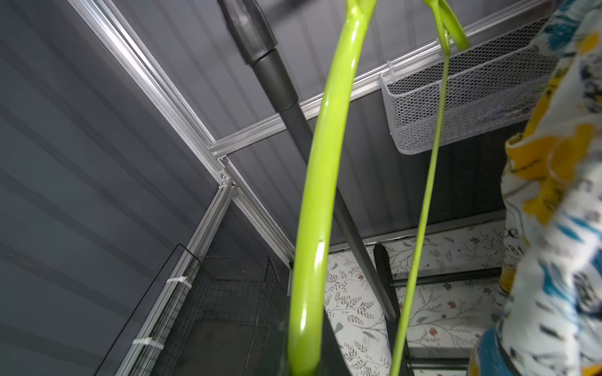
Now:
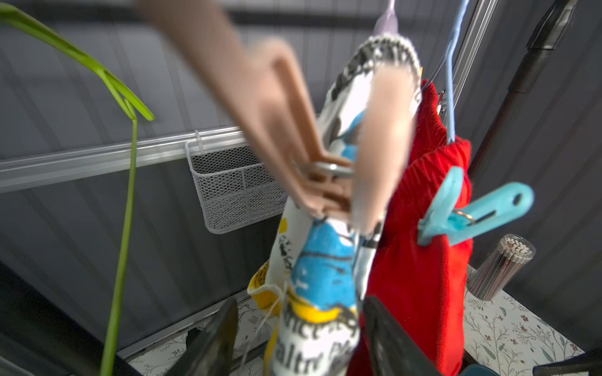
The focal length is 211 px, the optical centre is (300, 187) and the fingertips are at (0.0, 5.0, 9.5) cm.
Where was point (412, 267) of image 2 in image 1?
out of view
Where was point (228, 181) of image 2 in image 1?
[423, 99]
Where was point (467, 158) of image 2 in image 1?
out of view
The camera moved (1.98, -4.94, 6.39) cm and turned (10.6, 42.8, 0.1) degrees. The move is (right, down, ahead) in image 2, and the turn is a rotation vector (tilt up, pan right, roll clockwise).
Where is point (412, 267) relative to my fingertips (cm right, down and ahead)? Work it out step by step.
Same point in image 1: out of view, so can't triangulate
Estimated depth ~ 14.8 cm
Right of the camera ~ 7.8 cm
Down from the camera ~ 5.2 cm
Offset = (right, down, depth) - fingertips = (7.8, 5.2, 14.8) - (0.0, 5.0, 9.5) = (7.8, 0.2, 5.3) cm
Would closing now pinch that exact spot? no
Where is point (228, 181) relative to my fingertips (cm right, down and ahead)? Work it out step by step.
Same point in image 1: (423, 99)
Lens distortion: small, but non-square pixels can throw off triangulation
Estimated depth ~ 30.7 cm
Right of the camera = (x - centre x) * depth / focal length = (228 - 300) * 30.7 / 211 = -10.5 cm
Down from the camera = (y - centre y) * depth / focal length = (181 - 187) * 30.7 / 211 = -0.9 cm
Offset = (right, down, depth) - fingertips = (-10.5, -0.9, 30.7) - (0.0, 5.0, 9.5) = (-10.5, -5.9, 21.2) cm
Would closing now pinch that exact spot? no
